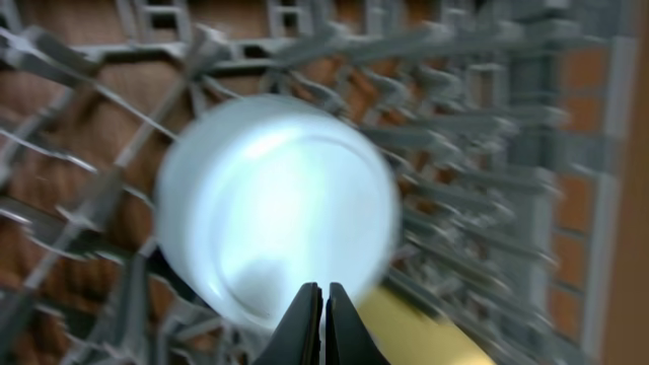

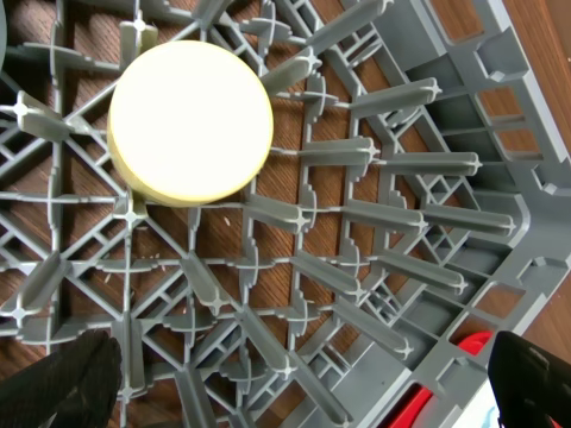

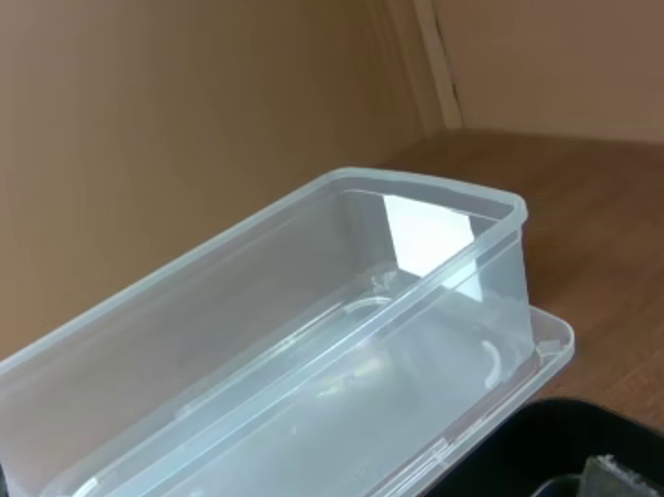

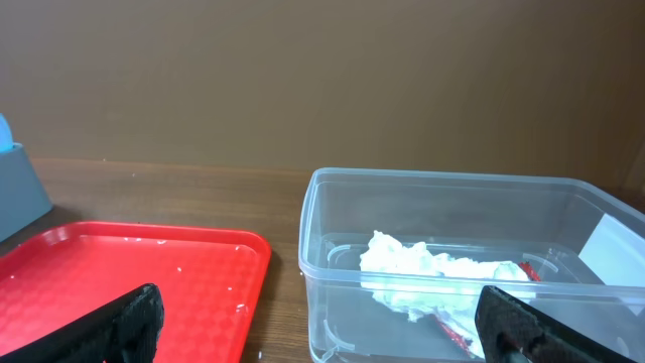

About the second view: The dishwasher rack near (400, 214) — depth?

22.2 cm.

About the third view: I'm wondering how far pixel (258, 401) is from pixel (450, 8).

60.1 cm.

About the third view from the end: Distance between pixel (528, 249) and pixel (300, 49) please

22.3 cm.

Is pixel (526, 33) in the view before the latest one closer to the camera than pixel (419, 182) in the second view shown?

Nope.

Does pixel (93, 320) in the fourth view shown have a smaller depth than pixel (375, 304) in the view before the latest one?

Yep.

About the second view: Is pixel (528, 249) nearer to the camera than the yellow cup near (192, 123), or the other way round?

The yellow cup near (192, 123).

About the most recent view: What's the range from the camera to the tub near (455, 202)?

40.0 cm.

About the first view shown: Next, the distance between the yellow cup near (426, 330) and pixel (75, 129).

18.4 cm.

